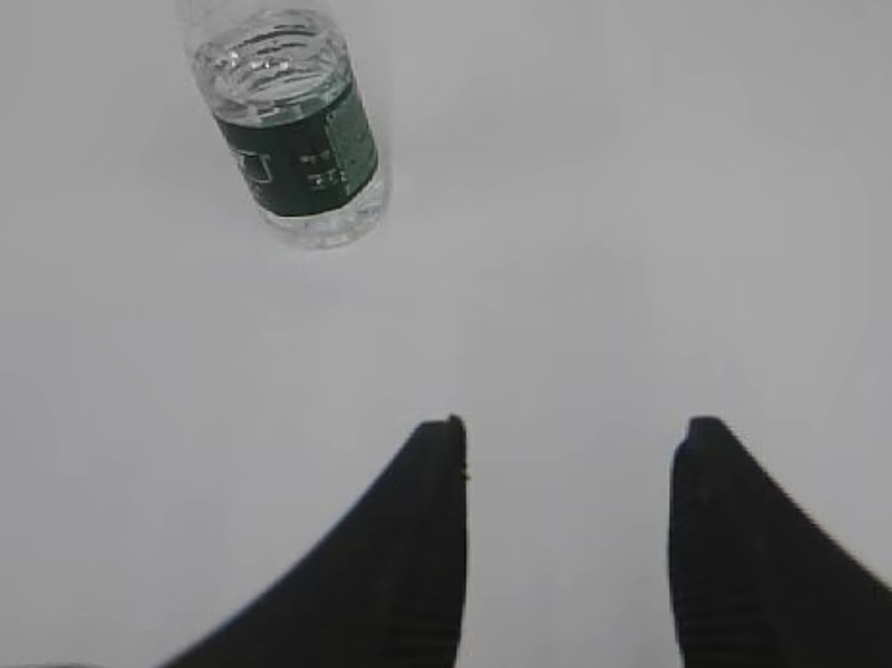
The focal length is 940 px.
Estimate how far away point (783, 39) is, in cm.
51.9
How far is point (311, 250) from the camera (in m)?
0.433
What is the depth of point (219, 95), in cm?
36.8
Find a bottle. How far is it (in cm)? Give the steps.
Location: (281, 66)
Edge pixels: (197, 77), (328, 14)
Size in pixels = √((328 - 197)² + (77 - 14)²) = 145 px
Physical size ≈ 5.6 cm
Distance = focal length × physical size / size in pixels = 940 × 5.6 / 145 = 36.3 cm
